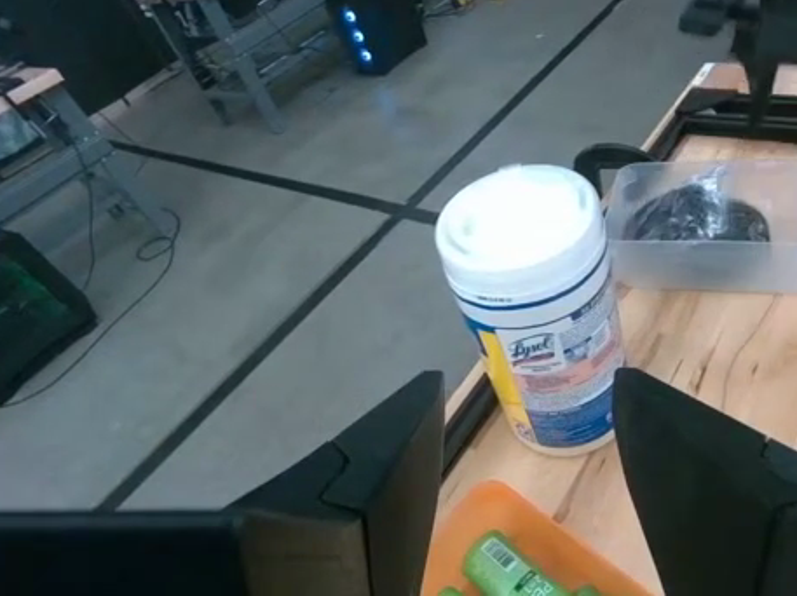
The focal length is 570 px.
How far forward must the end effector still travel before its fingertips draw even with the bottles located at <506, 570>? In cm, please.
18.7 cm.
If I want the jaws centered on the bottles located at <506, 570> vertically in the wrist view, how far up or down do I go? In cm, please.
24.5 cm down.
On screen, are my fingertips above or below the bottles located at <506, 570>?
Above.
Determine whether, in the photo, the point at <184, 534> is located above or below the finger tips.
Below.
